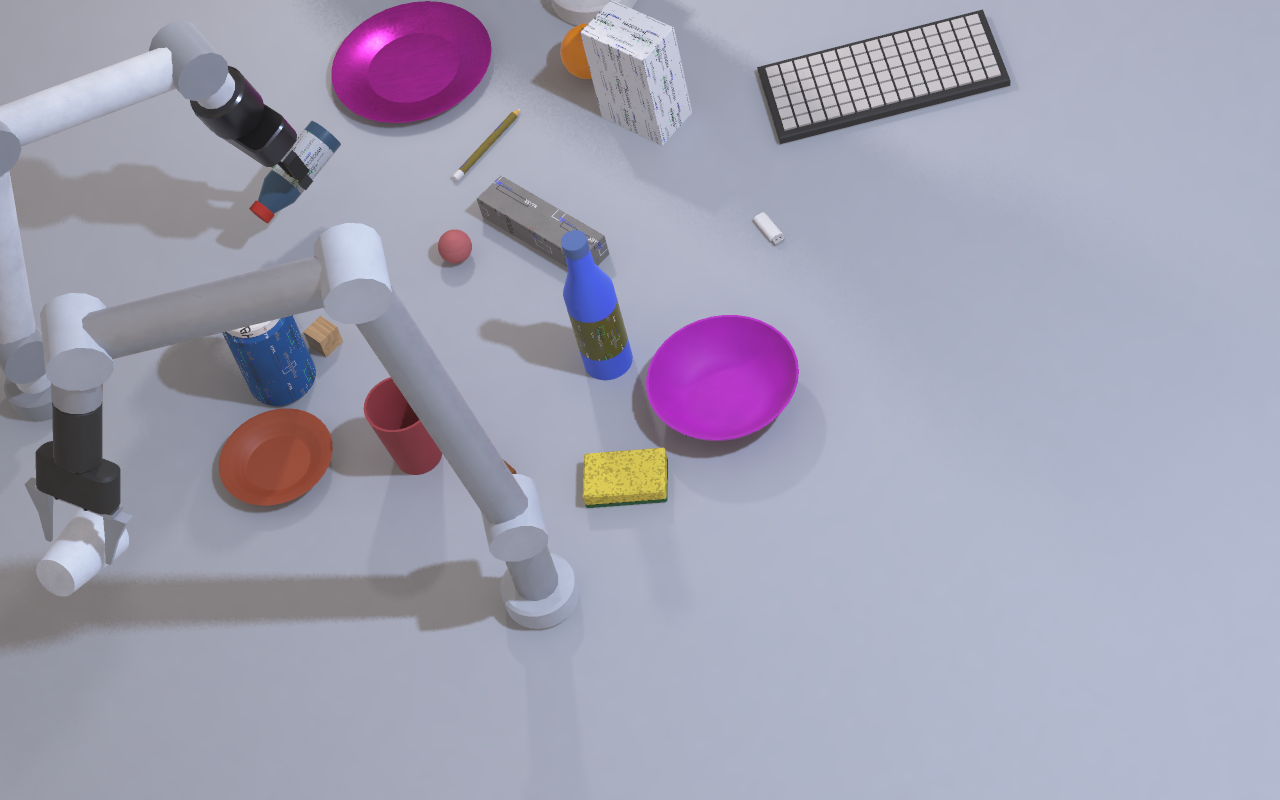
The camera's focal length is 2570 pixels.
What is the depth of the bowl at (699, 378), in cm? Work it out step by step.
Actual span ~ 17.8 cm
Edges: (646, 378), (797, 378)
Span in pixels = 797 - 646 = 151 px
Depth = focal length * actual span / span in pixels = 2570 * 17.8 / 151 = 303.0 cm
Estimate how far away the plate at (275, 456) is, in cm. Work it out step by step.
Actual span ~ 13.9 cm
Edges: (223, 482), (328, 430)
Span in pixels = sqrt((328 - 223)**2 + (482 - 430)**2) = 117 px
Depth = focal length * actual span / span in pixels = 2570 * 13.9 / 117 = 305.3 cm
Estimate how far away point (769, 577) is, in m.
2.885
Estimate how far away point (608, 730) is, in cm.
280.4
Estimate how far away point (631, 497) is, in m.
2.958
